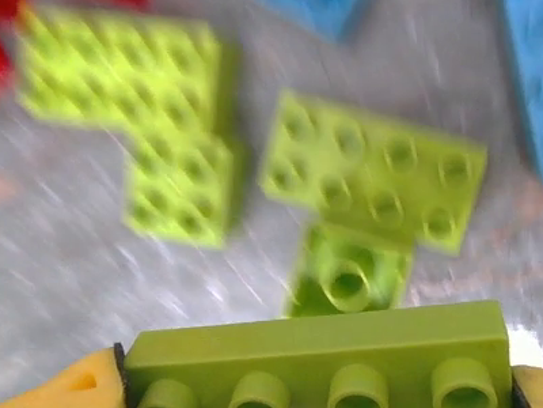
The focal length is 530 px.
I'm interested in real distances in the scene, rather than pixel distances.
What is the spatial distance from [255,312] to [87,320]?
6.7 centimetres

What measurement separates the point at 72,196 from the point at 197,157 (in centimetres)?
6.5

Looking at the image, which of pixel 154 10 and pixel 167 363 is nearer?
pixel 167 363

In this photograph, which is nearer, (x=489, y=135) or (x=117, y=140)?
(x=489, y=135)

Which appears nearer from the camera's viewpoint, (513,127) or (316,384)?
(316,384)

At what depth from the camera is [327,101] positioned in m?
0.168

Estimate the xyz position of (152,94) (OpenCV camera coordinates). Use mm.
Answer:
(-36, -33, 166)

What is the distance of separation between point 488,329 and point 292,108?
0.102m

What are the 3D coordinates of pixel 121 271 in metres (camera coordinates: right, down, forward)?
(-0.054, 0.024, 0.201)

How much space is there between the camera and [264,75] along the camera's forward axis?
0.567 ft

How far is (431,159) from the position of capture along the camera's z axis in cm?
15.0

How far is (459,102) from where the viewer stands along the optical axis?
15.5 cm

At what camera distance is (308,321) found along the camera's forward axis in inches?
3.41

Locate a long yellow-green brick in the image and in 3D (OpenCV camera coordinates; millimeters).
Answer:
[319, 395], at (8, 29, 82)

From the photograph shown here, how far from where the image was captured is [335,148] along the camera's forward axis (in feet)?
0.515

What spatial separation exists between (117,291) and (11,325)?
0.164ft

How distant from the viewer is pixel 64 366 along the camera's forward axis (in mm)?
215

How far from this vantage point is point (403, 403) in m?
0.080
